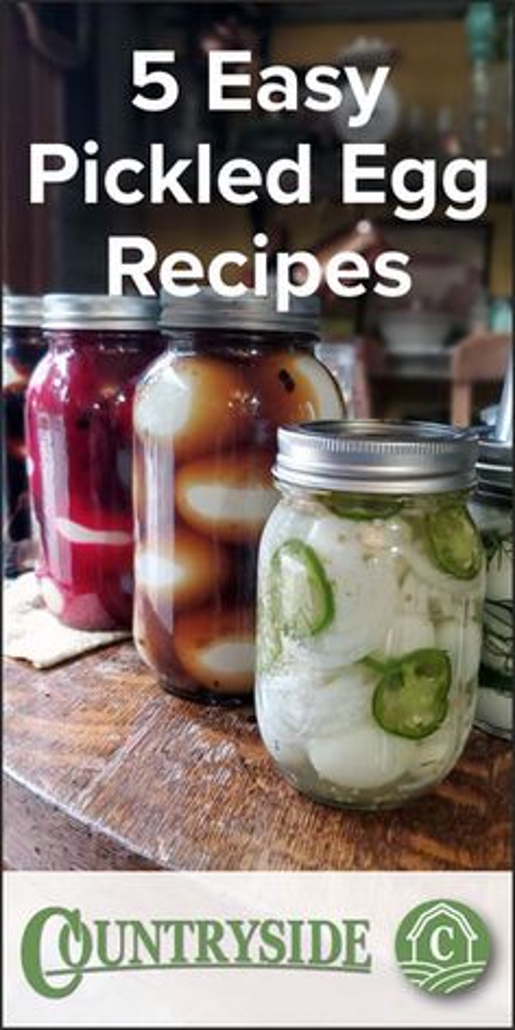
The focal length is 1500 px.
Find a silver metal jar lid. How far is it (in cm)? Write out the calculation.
Location: (376, 457)
Endpoints: (278, 454), (476, 457)
Size in the image = √((476 − 278)² + (457 − 454)²) = 198 px
Actual size ≈ 7.1 cm
Distance from the camera = focal length × actual size / size in the image = 1500 × 7.1 / 198 = 53.8 cm
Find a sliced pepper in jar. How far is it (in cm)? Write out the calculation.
Location: (300, 590)
Endpoints: (291, 540), (308, 636)
Size in the image = √((308 − 291)² + (636 − 540)²) = 97 px
Actual size ≈ 3.5 cm
Distance from the camera = focal length × actual size / size in the image = 1500 × 3.5 / 97 = 54.1 cm
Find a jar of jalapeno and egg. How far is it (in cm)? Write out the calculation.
Location: (369, 609)
Endpoints: (361, 806), (378, 426)
Size in the image = √((378 − 361)² + (806 − 426)²) = 380 px
Actual size ≈ 13.8 cm
Distance from the camera = focal length × actual size / size in the image = 1500 × 13.8 / 380 = 54.5 cm
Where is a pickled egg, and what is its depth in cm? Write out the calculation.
Location: (195, 406)
Endpoints: (134, 411), (249, 404)
Size in the image = √((249 − 134)² + (411 − 404)²) = 115 px
Actual size ≈ 4.7 cm
Distance from the camera = focal length × actual size / size in the image = 1500 × 4.7 / 115 = 61.3 cm
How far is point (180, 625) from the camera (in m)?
0.630
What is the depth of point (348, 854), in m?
0.533
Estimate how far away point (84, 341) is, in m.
0.696
